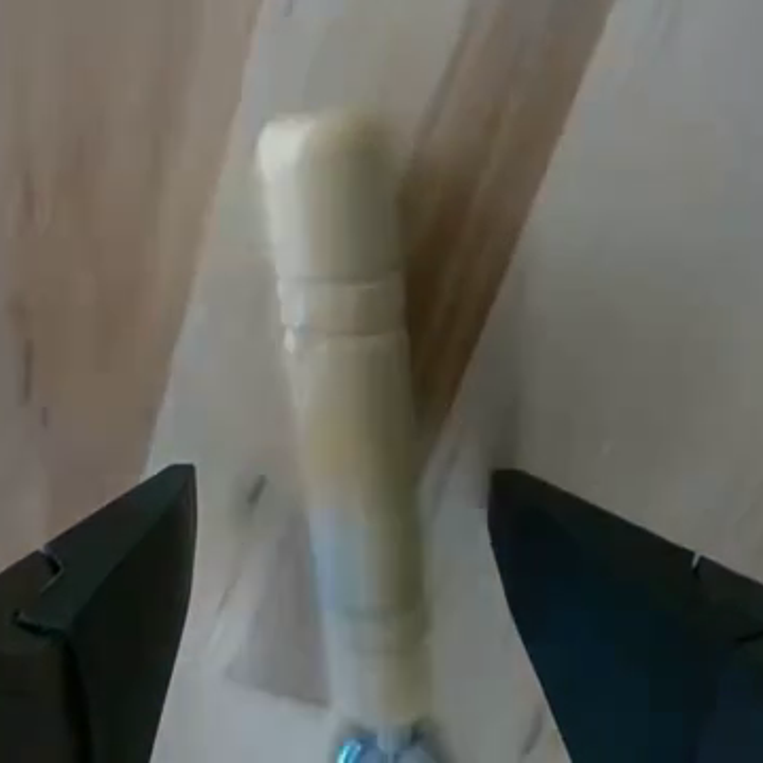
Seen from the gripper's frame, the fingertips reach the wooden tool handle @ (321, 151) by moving 0 inches left, 2 inches up and 0 inches back.
